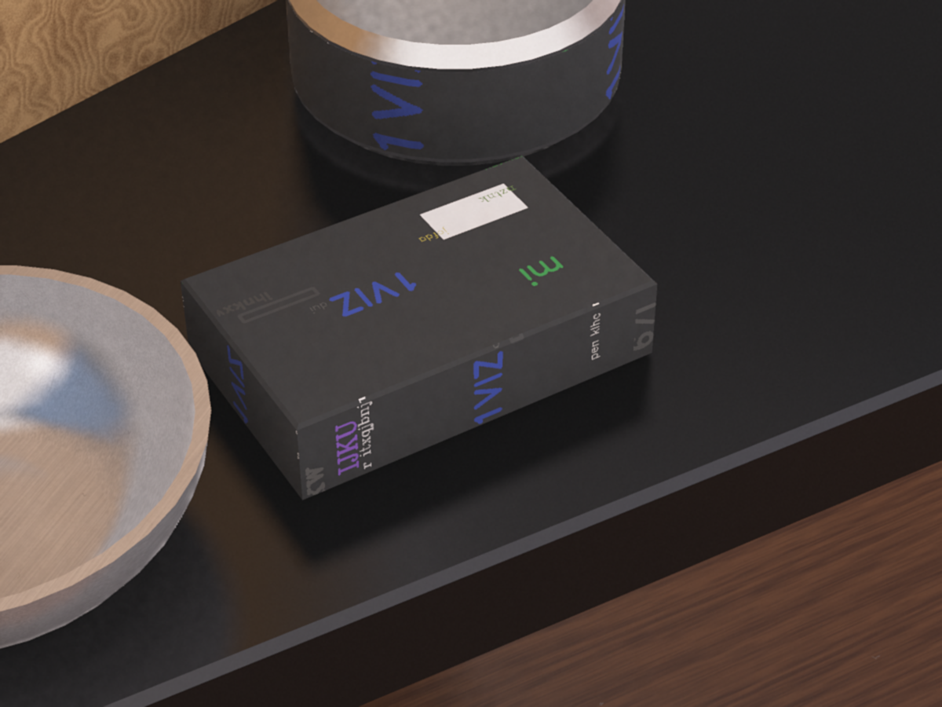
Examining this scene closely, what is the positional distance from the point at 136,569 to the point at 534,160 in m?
0.173

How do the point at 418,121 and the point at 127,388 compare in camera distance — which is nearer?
the point at 127,388

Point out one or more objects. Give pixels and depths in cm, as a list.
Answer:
- box [416, 322]: 42.1 cm

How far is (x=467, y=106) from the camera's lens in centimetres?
48.0

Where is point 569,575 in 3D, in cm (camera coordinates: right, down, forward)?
(2.0, 4.6, 41.6)

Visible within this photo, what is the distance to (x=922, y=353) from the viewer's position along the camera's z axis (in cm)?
44.5

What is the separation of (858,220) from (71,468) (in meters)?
0.194

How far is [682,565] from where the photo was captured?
0.434 m

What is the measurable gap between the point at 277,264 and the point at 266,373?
1.37 inches

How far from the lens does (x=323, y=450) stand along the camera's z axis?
1.330ft

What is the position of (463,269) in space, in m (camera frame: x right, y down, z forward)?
(-0.002, -0.018, 0.433)

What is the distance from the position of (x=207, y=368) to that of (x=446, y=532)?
69 mm

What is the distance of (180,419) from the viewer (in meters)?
0.400

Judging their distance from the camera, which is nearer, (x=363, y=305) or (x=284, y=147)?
(x=363, y=305)

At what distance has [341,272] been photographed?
43.3 cm

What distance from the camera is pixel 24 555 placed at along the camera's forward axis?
0.395m

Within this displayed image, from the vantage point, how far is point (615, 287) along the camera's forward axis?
1.408ft
